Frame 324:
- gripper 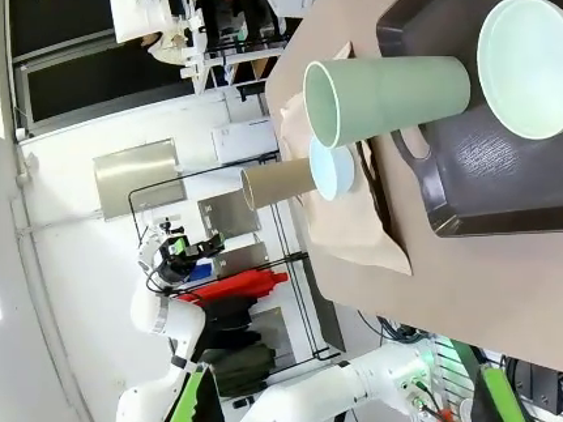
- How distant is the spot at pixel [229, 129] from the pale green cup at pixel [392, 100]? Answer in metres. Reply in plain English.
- Roughly 3.86 m in a straight line.
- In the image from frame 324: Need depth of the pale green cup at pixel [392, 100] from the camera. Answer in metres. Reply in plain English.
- Somewhere near 0.43 m.
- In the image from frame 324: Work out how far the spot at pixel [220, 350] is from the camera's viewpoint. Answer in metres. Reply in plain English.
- 4.18 m or so.
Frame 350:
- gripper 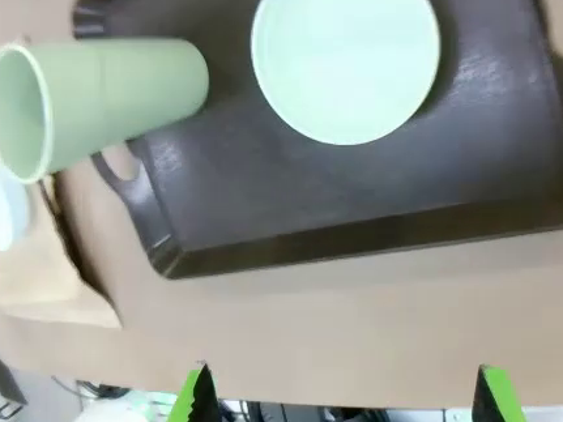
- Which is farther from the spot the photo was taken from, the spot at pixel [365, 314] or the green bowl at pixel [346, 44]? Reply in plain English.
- The spot at pixel [365, 314], by depth.
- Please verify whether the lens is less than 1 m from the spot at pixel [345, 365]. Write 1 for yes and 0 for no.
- 1
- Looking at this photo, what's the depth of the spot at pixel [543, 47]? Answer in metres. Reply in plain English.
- About 0.25 m from the camera.
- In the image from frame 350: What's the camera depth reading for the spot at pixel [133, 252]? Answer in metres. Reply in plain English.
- Estimated at 0.50 m.
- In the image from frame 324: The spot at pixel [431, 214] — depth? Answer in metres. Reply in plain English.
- Estimated at 0.57 m.
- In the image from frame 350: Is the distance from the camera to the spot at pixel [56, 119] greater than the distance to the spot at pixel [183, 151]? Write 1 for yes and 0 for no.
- 0
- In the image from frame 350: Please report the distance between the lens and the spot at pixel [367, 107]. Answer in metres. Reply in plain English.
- About 0.28 m from the camera.
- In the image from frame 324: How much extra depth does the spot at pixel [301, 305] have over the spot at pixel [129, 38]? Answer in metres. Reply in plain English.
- About 1.14 m further away.
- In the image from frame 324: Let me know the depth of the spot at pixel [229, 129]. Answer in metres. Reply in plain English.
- 4.20 m from the camera.
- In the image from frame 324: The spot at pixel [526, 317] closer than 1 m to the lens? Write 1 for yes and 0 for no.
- 1
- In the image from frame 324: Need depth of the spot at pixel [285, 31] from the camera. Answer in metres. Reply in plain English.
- The spot at pixel [285, 31] sits about 3.20 m away.
